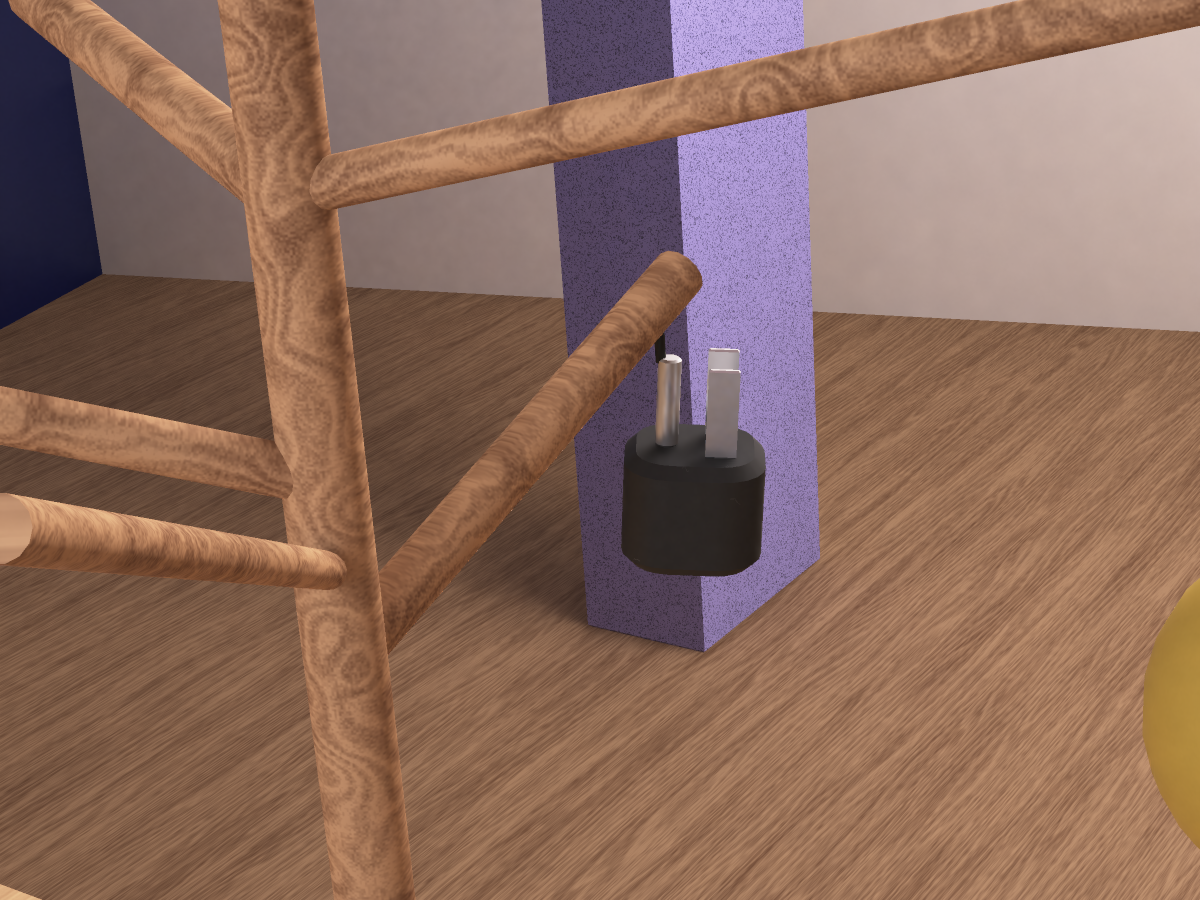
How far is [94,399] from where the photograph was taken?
3647 millimetres

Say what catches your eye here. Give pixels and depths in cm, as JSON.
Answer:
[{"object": "plug", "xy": [694, 481], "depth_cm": 43.6}]

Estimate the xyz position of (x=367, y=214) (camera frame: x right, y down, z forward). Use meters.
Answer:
(-0.434, -0.440, 4.076)

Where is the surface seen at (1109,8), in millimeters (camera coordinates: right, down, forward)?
(68, -59, 293)

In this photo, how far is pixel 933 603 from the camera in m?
2.728

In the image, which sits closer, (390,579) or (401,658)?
(390,579)

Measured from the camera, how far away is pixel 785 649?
8.655 ft

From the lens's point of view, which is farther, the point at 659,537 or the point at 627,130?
the point at 659,537

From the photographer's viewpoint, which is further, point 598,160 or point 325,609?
point 598,160

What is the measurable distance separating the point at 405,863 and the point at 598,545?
228.1 cm

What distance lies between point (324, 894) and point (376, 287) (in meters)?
2.072

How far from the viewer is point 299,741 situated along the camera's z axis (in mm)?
2504

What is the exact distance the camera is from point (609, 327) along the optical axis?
1.391 feet

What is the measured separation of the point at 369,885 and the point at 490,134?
141 millimetres

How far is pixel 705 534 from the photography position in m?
0.440

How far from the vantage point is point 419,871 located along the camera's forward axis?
87.89 inches

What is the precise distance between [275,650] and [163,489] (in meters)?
0.611

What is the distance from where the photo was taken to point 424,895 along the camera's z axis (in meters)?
2.191
